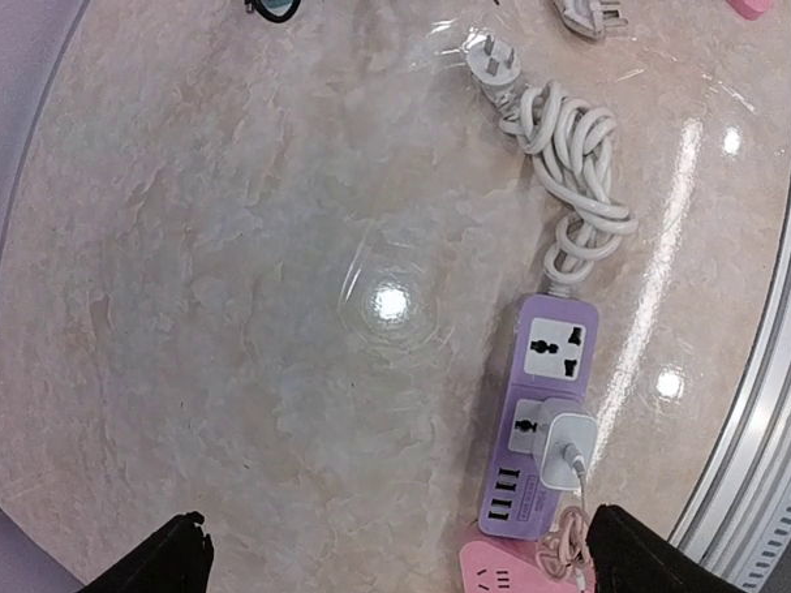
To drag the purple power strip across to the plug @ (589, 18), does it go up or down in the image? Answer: up
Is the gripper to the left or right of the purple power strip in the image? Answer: left
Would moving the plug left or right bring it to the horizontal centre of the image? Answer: left
